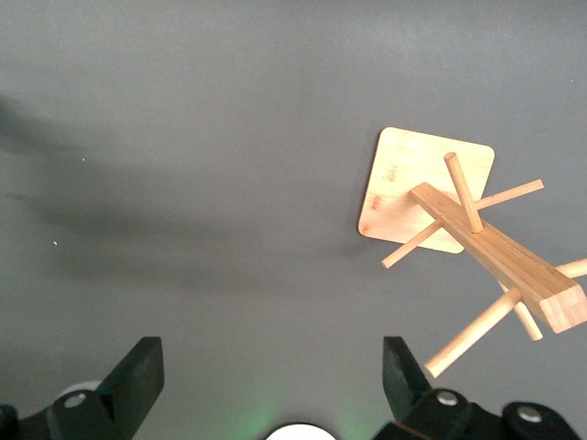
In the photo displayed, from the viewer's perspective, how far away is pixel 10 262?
61.5 centimetres

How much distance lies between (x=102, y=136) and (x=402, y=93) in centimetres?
43.6

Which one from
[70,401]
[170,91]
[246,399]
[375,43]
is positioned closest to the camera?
[70,401]

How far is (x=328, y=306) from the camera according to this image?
60.2cm

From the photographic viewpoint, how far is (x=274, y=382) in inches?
25.45

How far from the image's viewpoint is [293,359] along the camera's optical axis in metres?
0.632

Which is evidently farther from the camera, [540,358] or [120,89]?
[540,358]

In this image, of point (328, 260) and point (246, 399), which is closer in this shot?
point (328, 260)

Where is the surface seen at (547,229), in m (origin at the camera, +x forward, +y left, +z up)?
(0.547, -0.371, -0.014)

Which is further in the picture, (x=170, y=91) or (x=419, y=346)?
(x=419, y=346)

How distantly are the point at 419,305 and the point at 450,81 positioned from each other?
333 mm

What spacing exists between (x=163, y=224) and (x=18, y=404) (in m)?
0.470

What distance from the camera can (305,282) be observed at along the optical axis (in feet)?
1.944

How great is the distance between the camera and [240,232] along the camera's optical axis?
22.70 inches

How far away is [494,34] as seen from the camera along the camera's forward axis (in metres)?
0.483

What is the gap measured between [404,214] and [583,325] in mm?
341

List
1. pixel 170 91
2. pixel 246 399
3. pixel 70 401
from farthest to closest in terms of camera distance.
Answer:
pixel 246 399 → pixel 170 91 → pixel 70 401

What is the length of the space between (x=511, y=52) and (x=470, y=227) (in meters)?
0.306

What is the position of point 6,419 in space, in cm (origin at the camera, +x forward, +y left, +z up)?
(9.7, 7.4, -5.2)

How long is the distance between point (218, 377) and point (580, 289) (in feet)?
1.884

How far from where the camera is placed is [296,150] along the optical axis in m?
0.538

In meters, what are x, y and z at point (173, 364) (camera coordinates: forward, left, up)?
(0.649, 0.208, -0.251)

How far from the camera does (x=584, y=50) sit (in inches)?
18.95
